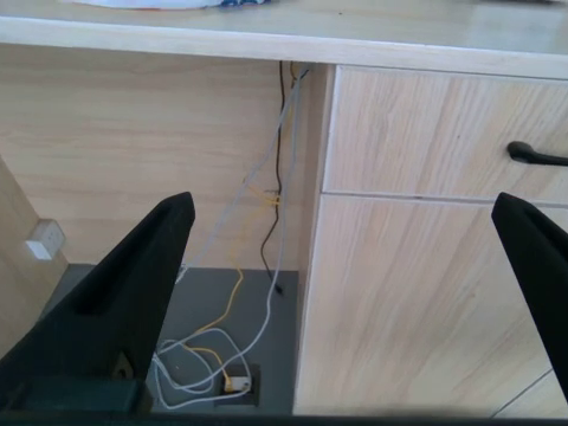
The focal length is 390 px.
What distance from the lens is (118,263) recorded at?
0.099 m

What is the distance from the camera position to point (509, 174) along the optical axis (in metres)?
0.338

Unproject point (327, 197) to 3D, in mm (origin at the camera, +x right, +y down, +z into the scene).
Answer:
(43, -14, 371)

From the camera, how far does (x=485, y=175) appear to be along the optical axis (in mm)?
340

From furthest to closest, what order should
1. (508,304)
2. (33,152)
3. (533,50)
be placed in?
1. (33,152)
2. (508,304)
3. (533,50)

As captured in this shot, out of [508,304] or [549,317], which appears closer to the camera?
[549,317]

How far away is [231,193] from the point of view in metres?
1.060

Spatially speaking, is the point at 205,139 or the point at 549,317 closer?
the point at 549,317

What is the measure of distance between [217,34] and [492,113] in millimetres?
215

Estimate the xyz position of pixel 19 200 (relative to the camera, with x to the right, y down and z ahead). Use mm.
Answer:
(-683, -31, 1085)

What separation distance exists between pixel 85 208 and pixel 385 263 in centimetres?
96.8

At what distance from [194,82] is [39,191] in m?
0.573

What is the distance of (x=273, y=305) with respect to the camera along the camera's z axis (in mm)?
1199

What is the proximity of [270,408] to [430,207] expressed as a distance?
2.790 ft

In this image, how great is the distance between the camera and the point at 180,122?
91.8 cm

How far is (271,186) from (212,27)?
75.3 centimetres

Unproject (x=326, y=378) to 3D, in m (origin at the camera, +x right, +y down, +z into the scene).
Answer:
(0.079, 0.302, 0.703)

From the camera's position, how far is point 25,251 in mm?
1115

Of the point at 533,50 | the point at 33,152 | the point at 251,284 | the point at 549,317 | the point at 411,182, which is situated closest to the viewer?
the point at 549,317

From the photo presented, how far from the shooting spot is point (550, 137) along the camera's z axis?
308 millimetres

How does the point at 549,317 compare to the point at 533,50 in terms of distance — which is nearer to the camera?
the point at 549,317

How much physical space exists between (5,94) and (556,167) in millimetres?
1043

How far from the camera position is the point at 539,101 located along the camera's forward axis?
286 millimetres
